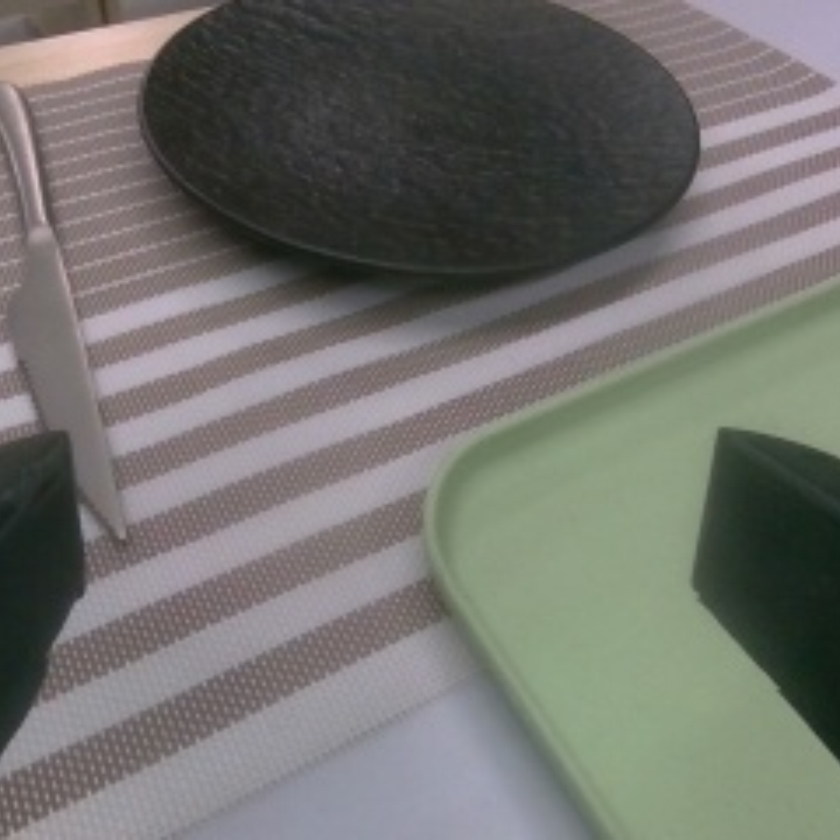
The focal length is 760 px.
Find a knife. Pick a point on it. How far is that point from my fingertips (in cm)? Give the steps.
Where the fingertips would meet: at (380, 470), depth ≈ 11.4 cm
Knife: at (50, 330), depth ≈ 23.4 cm
Forward = object depth - fingertip depth = 23.4 - 11.4 = 12.0 cm
Right of the fingertips ≈ -9.1 cm
Down from the fingertips ≈ -3.5 cm
Distance = √(forward² + right² + down²) = √(12.0² + (-9.1)² + (-3.5)²) = 15.5 cm
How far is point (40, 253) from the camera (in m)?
0.252
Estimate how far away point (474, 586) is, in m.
0.186
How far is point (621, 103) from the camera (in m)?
0.295
